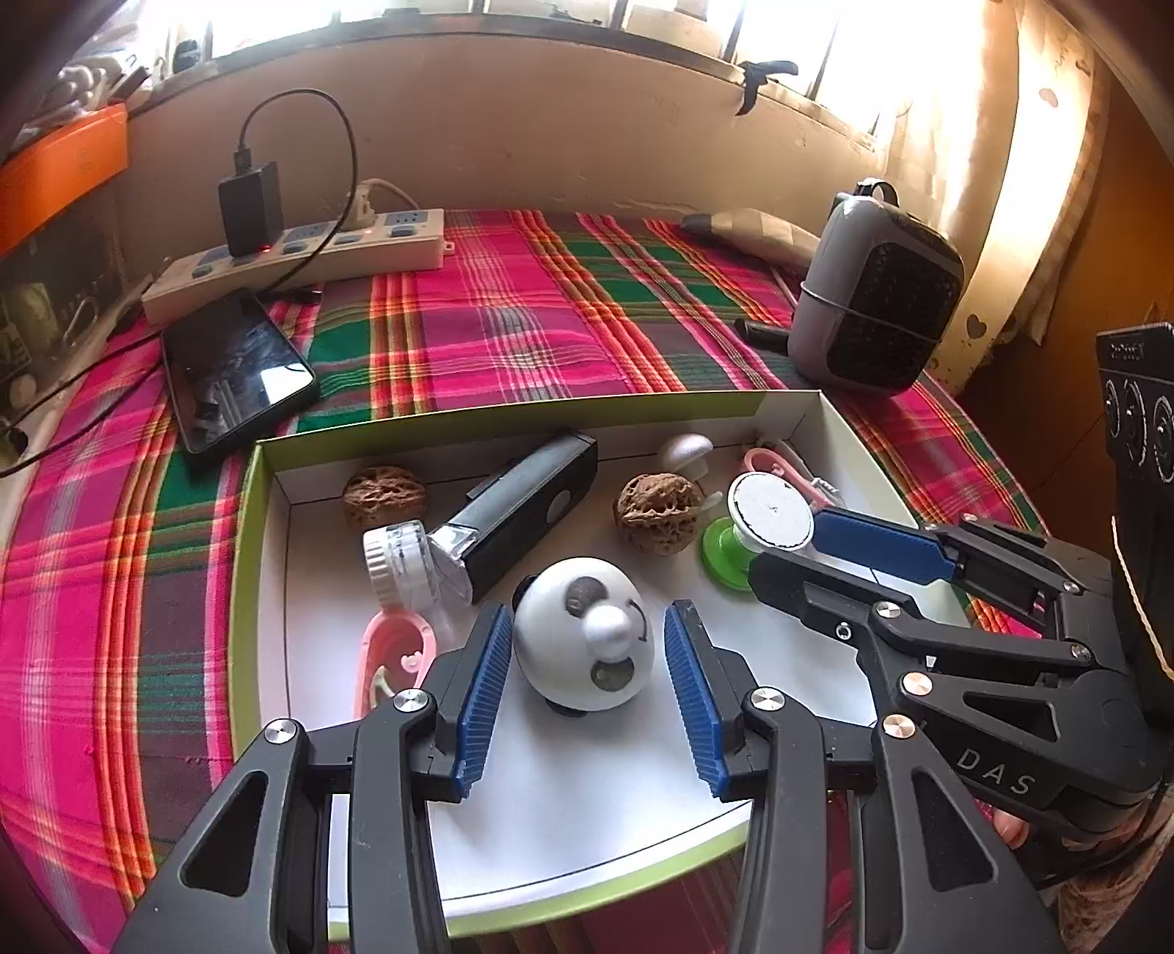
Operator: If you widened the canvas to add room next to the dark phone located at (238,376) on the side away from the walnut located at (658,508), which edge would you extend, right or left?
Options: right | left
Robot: left
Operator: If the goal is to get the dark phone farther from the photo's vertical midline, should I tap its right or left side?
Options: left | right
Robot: right
